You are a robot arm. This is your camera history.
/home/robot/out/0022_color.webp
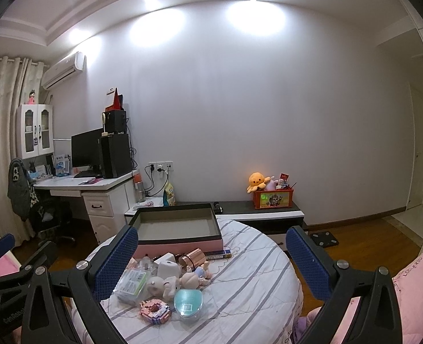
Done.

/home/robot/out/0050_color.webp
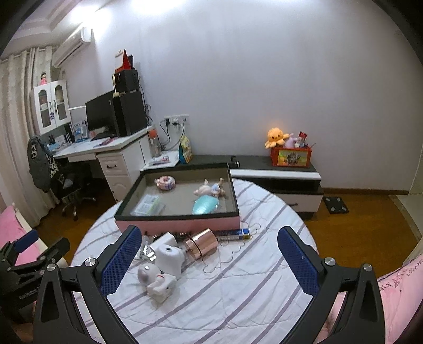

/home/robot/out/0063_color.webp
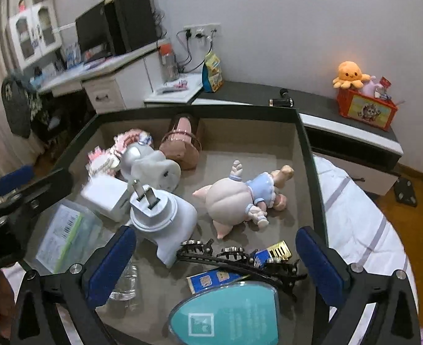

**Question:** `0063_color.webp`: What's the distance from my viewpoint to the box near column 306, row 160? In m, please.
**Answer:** 0.15 m

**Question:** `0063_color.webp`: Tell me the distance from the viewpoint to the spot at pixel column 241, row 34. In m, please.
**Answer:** 0.88 m

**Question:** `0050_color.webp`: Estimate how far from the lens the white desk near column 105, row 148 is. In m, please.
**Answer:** 1.07 m

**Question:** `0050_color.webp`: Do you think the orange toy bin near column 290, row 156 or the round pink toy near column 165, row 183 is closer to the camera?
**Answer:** the round pink toy

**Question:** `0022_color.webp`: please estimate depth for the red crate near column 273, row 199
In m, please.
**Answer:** 1.39 m

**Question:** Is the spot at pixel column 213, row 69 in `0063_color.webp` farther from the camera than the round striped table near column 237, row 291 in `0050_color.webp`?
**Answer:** yes

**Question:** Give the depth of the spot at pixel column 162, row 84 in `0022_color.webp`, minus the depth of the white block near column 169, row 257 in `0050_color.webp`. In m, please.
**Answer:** 1.24 m

